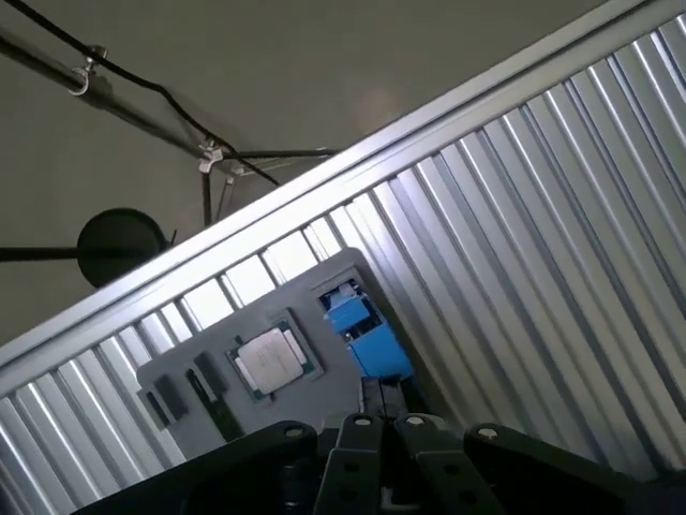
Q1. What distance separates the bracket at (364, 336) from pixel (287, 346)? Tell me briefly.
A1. I get 5.8 in.

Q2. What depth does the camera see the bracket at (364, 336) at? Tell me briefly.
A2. Somewhere near 7.4 in.

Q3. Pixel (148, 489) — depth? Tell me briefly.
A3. Estimated at 3.4 in.

